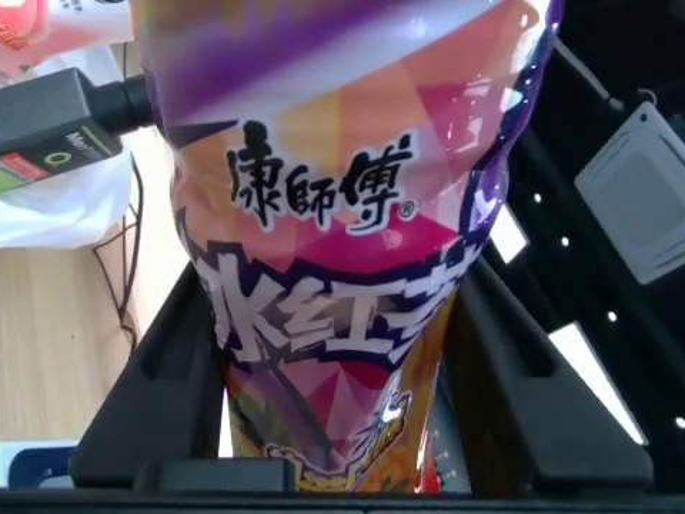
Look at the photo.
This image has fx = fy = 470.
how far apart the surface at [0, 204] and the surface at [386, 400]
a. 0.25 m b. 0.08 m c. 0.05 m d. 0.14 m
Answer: a.
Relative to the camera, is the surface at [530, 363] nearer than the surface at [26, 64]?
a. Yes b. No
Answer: a.
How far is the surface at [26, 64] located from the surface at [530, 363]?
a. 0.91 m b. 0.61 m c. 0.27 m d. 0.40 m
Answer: d.
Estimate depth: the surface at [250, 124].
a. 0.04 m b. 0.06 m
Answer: b.
